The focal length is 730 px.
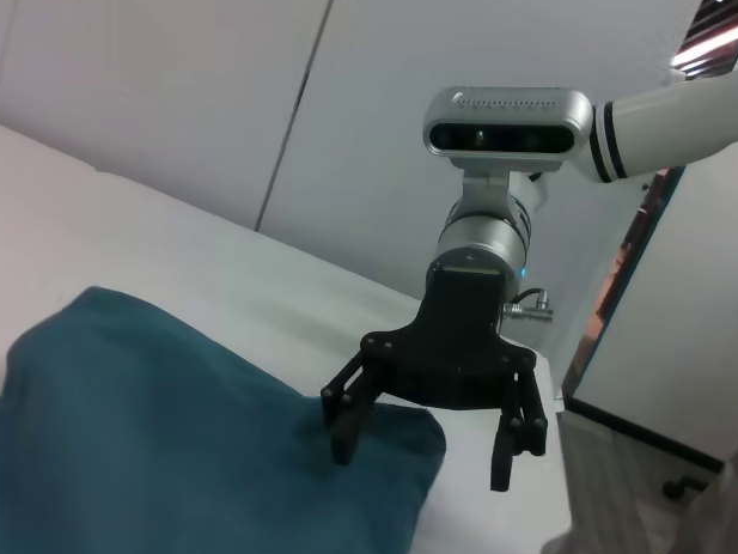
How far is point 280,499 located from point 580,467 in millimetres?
2255

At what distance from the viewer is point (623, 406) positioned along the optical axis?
281.6 centimetres

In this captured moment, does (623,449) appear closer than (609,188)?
No

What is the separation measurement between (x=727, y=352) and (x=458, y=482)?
2.559 m

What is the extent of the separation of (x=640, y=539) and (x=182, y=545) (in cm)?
207.7

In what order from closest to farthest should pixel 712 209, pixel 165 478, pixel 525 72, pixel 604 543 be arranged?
pixel 165 478, pixel 525 72, pixel 604 543, pixel 712 209

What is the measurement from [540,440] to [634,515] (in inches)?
82.72

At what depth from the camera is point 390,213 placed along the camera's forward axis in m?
0.894

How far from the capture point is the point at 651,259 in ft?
8.787

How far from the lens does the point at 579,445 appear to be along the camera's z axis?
8.559 feet

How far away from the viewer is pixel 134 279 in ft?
2.012

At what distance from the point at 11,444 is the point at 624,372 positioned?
107.13 inches

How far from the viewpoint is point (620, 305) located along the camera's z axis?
273.7cm

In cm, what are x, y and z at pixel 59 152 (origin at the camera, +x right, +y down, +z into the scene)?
(-39.0, -15.7, 92.4)

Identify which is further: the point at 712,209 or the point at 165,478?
the point at 712,209

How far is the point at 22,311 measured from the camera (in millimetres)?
485

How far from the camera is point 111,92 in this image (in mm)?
923

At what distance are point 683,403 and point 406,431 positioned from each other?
266.6 cm

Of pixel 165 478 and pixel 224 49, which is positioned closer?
pixel 165 478

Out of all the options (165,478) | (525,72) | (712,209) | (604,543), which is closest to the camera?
(165,478)

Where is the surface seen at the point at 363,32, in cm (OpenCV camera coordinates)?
(-0.7, -28.5, 85.7)

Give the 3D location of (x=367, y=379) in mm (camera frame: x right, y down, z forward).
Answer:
(-1, 55, 384)

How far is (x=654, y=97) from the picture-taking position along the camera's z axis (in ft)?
1.642
